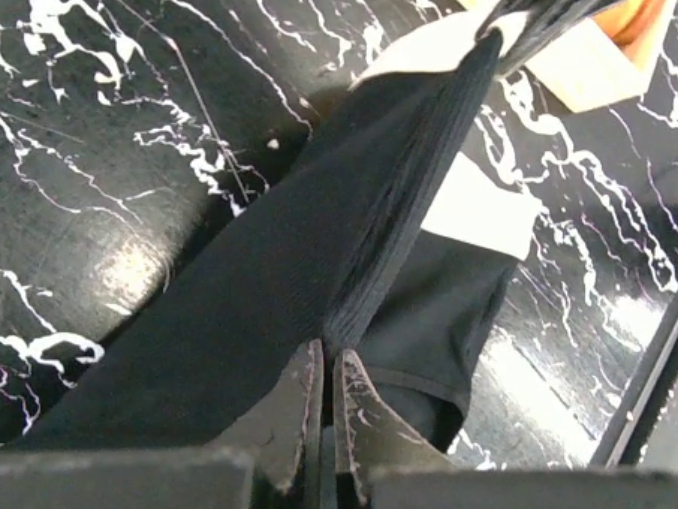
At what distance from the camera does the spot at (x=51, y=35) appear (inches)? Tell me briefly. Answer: 9 inches.
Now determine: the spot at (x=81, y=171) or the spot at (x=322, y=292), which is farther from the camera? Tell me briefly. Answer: The spot at (x=81, y=171), by depth.
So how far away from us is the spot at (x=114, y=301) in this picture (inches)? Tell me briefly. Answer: Around 9 inches.
